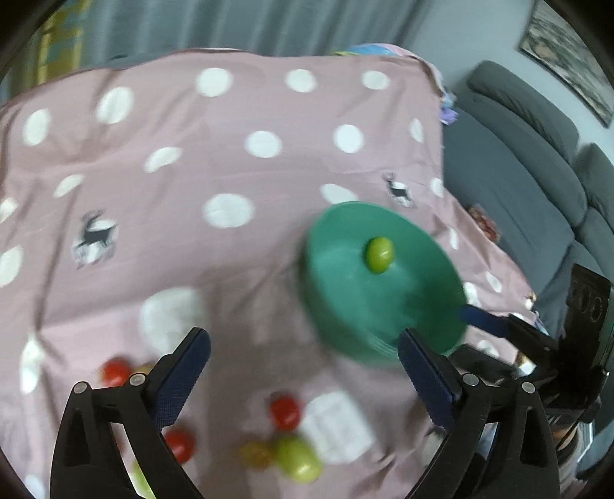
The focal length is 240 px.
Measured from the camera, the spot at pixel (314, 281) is 202 mm away.
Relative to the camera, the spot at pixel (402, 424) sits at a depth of 183 mm.
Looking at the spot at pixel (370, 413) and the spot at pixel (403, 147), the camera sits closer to the spot at pixel (370, 413).
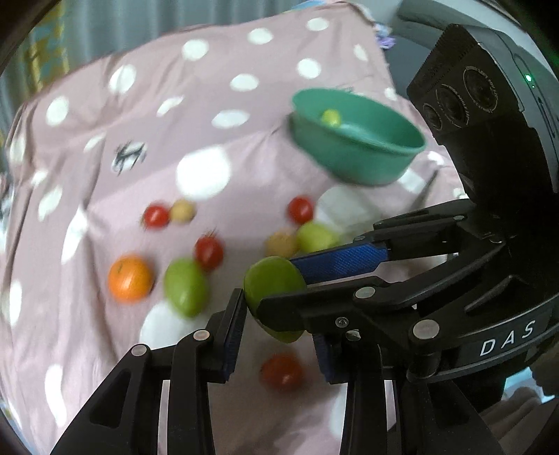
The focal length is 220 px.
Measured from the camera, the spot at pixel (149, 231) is 207 mm away.
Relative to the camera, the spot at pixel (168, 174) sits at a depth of 227 mm.
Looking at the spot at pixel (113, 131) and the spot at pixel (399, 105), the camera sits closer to the spot at pixel (113, 131).
